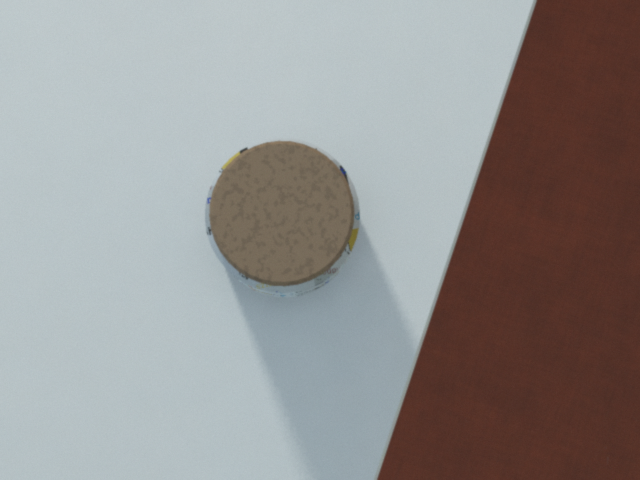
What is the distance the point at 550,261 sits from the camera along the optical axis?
6.521ft

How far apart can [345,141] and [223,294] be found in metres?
0.119

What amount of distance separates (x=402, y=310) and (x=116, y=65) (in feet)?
0.755

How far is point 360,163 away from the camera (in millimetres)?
1142

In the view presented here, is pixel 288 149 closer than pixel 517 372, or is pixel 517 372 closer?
pixel 288 149

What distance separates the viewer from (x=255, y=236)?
40.35 inches

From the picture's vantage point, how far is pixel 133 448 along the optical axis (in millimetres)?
1131

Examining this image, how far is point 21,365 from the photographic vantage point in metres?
1.134

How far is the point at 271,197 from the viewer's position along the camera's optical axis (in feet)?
3.367

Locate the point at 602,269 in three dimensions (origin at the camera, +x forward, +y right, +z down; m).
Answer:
(1.987, 0.300, 0.031)

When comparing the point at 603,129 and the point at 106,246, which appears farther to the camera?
the point at 603,129

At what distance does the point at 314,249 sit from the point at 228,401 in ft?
0.498

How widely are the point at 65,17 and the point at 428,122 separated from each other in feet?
0.759

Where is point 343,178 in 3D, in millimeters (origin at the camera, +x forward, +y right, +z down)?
(1028, 13, -34)

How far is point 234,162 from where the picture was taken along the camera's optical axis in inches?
40.45

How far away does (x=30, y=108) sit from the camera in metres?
1.143

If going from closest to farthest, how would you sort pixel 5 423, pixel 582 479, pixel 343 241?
pixel 343 241 < pixel 5 423 < pixel 582 479
